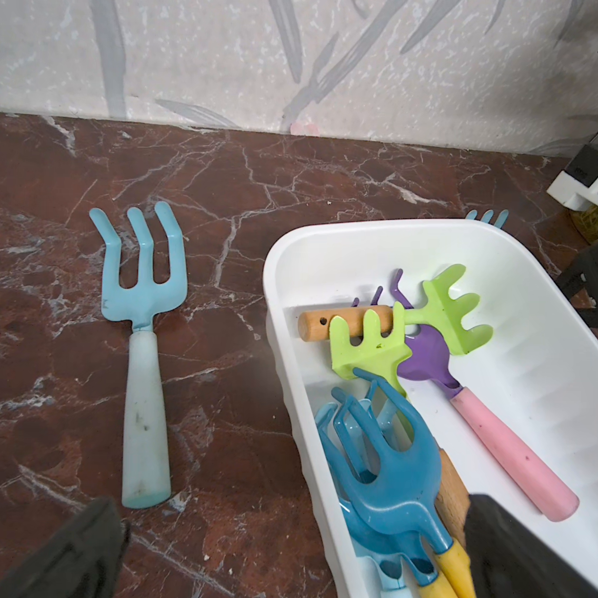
Reading this photo right to left, which comes first, the purple rake at (x=425, y=361) or the wooden handle at (x=311, y=326)?
Answer: the purple rake
Hit the purple rake at (x=425, y=361) sideways toward the farthest side edge of the frame. Which way is that, right or left?
Answer: left
